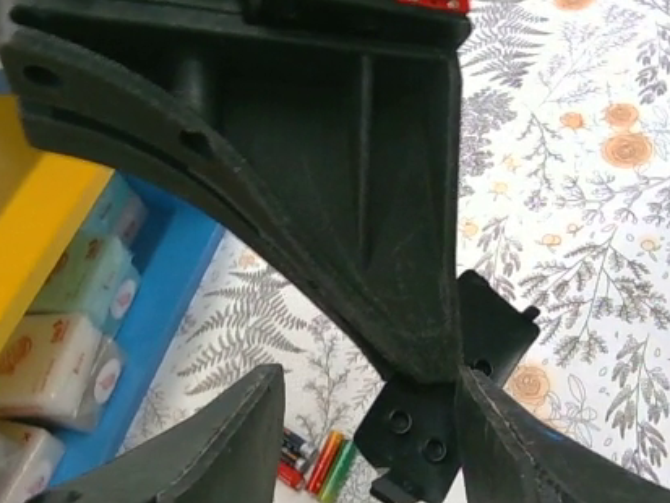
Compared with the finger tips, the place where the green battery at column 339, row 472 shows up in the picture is lower.
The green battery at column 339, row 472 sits 270 mm from the gripper's fingertips.
